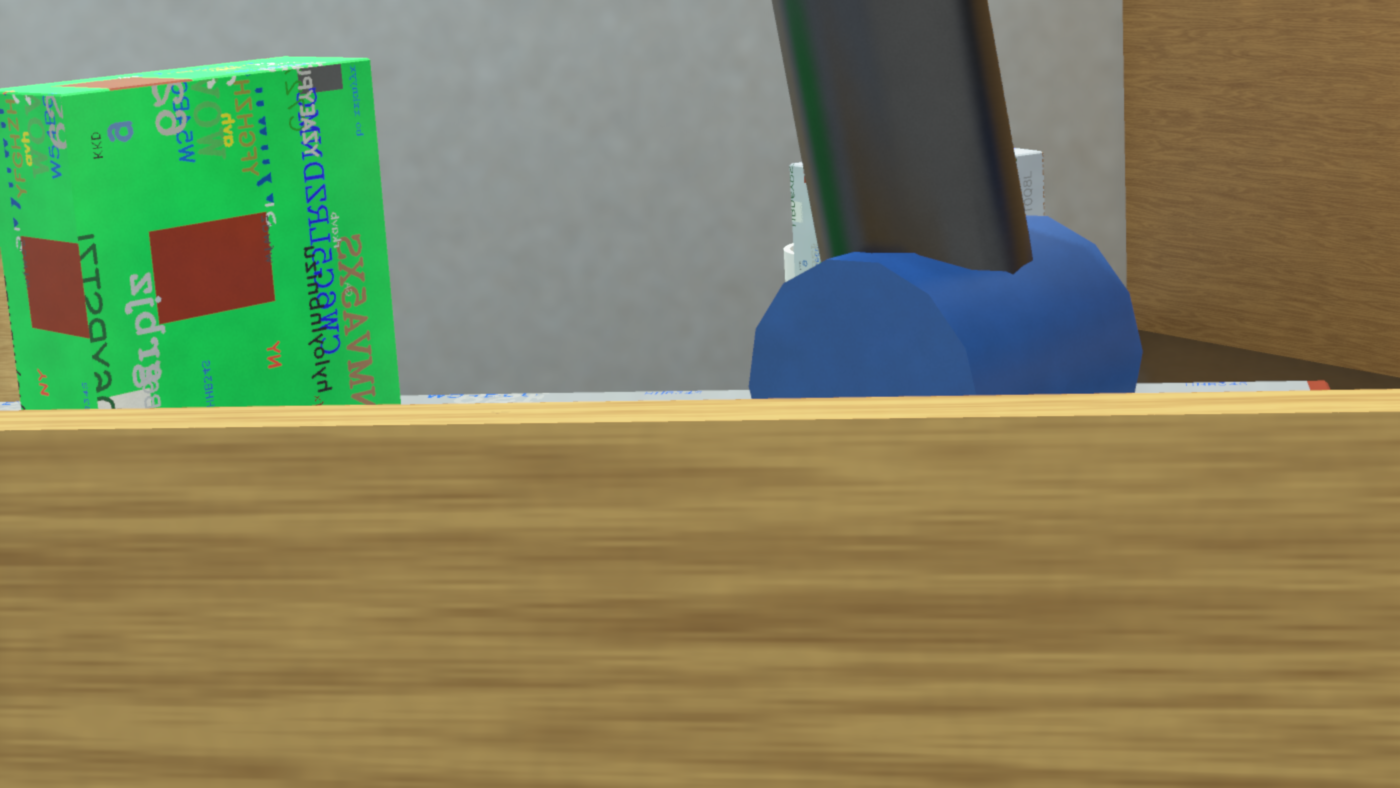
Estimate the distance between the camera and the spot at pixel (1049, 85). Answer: The depth of the spot at pixel (1049, 85) is 16.4ft.
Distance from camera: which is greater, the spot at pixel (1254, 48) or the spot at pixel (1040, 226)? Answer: As for the spot at pixel (1254, 48) and the spot at pixel (1040, 226), the farther away is the spot at pixel (1254, 48).
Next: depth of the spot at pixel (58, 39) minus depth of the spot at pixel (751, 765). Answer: The spot at pixel (58, 39) sits deeper in the scene than the spot at pixel (751, 765), by 10.7ft.
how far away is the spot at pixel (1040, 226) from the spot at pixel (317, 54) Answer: Between the spot at pixel (317, 54) and the spot at pixel (1040, 226), the distance is 10.9ft.
